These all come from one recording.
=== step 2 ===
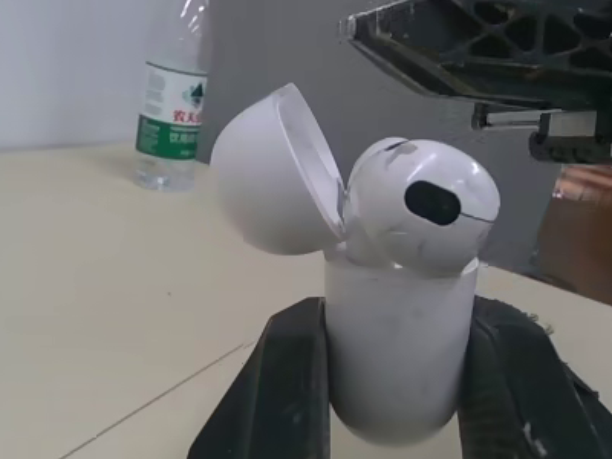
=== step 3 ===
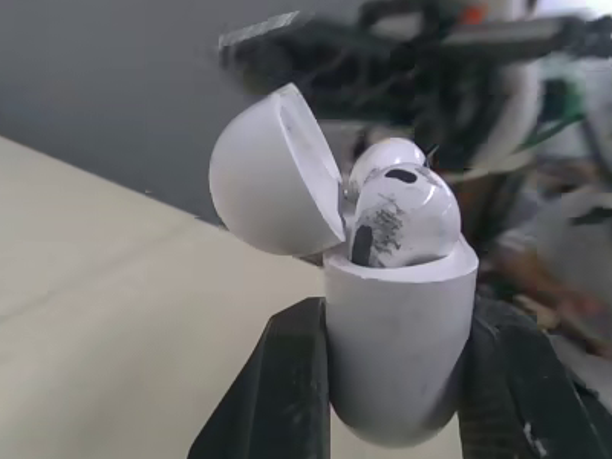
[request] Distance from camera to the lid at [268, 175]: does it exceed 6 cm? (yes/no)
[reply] Yes
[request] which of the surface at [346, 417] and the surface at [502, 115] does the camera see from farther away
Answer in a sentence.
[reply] In this photo, of the surface at [346, 417] and the surface at [502, 115], the more distant one is the surface at [502, 115].
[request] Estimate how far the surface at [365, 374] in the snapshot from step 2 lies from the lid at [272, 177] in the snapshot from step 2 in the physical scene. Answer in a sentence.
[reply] A string stretched from the lid at [272, 177] in the snapshot from step 2 to the surface at [365, 374] in the snapshot from step 2 would measure 2.8 cm.
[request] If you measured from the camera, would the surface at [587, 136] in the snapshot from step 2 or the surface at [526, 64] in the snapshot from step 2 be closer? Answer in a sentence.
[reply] In the depth comparison of the surface at [587, 136] in the snapshot from step 2 and the surface at [526, 64] in the snapshot from step 2, the closer one is the surface at [526, 64] in the snapshot from step 2.
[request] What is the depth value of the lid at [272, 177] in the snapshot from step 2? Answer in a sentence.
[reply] The lid at [272, 177] in the snapshot from step 2 appears at a camera distance of 7.5 cm.
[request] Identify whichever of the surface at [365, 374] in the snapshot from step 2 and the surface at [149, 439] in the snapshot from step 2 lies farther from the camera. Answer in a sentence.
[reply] Measured from the camera, the farther of the surface at [365, 374] in the snapshot from step 2 and the surface at [149, 439] in the snapshot from step 2 is the surface at [149, 439] in the snapshot from step 2.
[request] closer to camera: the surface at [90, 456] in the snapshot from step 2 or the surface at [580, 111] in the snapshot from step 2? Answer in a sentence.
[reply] Of the two, the surface at [90, 456] in the snapshot from step 2 and the surface at [580, 111] in the snapshot from step 2, the one nearest the camera is the surface at [580, 111] in the snapshot from step 2.
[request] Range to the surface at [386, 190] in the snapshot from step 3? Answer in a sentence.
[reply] The photo places the surface at [386, 190] in the snapshot from step 3 at a depth of 7.6 cm.
